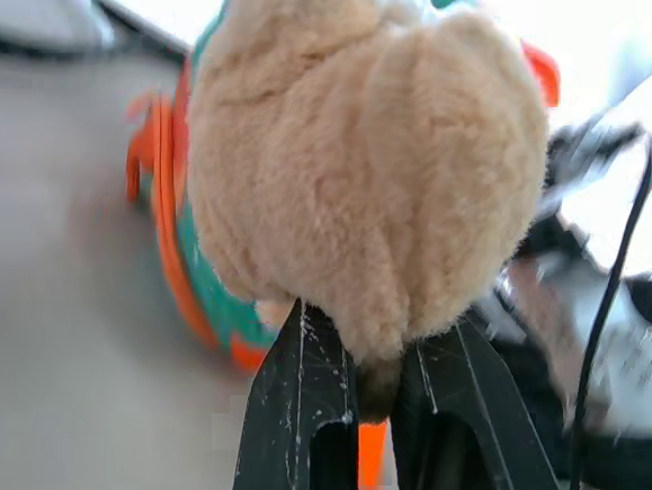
Is the surface at (105, 26) nearer to the point the photo was taken from than the surface at (363, 258)?

No.

Along the viewing direction, how far away is the surface at (444, 343)?

6.3 cm.

How far is the surface at (514, 58) from where the picture was taken?

6.2 cm.

What's the spatial distance between the surface at (337, 83) and the surface at (105, 26)?

51.1 cm.

Depth of the surface at (194, 160) from the viewer?

8.1 cm.

distance camera the surface at (287, 246)

6.7 cm.

